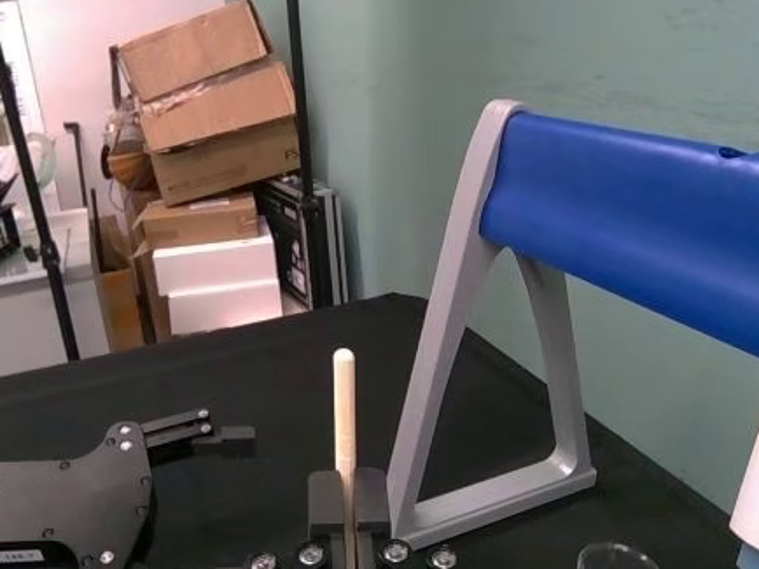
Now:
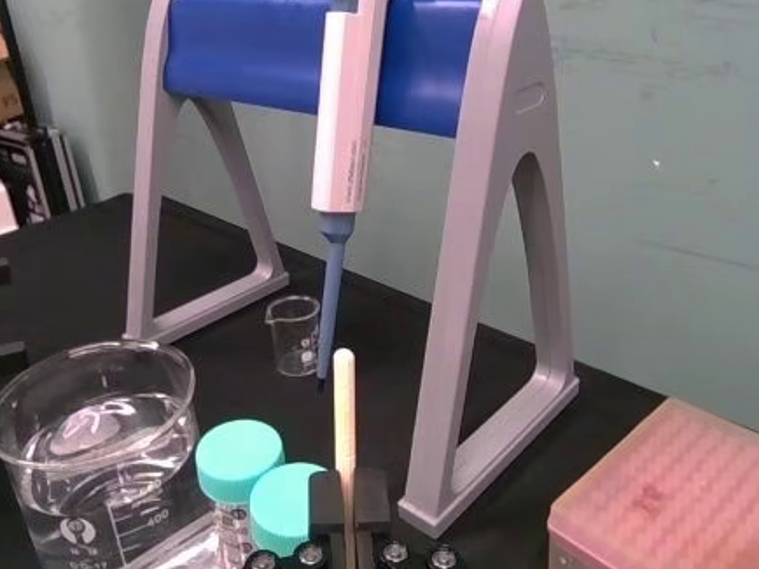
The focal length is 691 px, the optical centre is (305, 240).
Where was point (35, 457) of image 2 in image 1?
out of view
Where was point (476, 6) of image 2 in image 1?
out of view
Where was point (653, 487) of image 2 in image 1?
out of view
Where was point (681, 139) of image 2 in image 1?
out of view
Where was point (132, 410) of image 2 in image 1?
out of view
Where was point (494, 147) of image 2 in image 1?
out of view
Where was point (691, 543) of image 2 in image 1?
out of view
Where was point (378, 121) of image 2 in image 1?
out of view
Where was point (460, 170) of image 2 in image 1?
out of view
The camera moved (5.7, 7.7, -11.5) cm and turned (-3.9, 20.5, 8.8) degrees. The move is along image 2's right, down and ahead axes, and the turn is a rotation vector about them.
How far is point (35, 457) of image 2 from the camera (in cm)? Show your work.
In image 1: out of view, so can't triangulate
Depth by eye ~ 31.1 cm
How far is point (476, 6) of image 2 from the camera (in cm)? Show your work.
In image 1: out of view, so can't triangulate
Depth by eye ~ 32.3 cm
